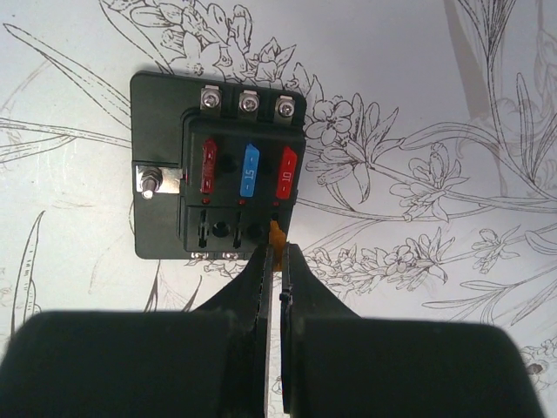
Estimate, in the real 3D scene, the distance from the point at [398, 401] to the point at [209, 91]. Report lengths in metres. A rough figure will do.
Answer: ~0.13 metres
How far away from the viewer does the point at [305, 75] sit? Report lengths in metres. A rough figure will do.
Answer: ~0.14 metres
Is the point at [398, 401] set back farther from the camera than the point at [247, 42]? Answer yes or no.
Answer: No
If you measured straight from the point at [247, 42] to the point at [305, 75] with a ruler, what would you get? Report lengths in metres. A rough figure will do.
Answer: ~0.03 metres
Give me the range from the camera to the point at [454, 29]. Report lengths in metres. A rough figure will do.
Answer: ~0.15 metres
what depth is the point at [103, 78] at
Report lengths in metres. A rough figure will do.
Answer: ~0.13 metres
Give me the range from the camera to the point at [209, 91]. Report lengths in metres. A rough figure will do.
Answer: ~0.13 metres
